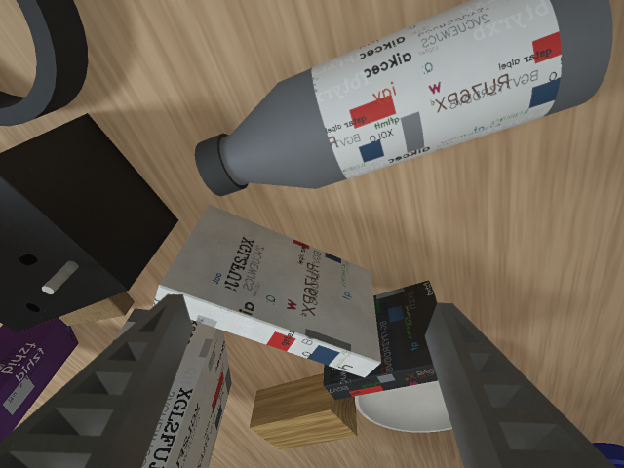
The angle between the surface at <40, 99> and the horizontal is 0 degrees.
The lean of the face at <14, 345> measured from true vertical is 0 degrees.
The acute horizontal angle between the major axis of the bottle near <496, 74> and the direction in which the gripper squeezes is 23 degrees.
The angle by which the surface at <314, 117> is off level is 28 degrees.
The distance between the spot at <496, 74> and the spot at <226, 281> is 15.1 centimeters.
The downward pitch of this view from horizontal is 54 degrees.
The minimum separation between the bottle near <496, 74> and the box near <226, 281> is 3.1 centimeters.
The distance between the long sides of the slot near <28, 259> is 0.6 centimeters.
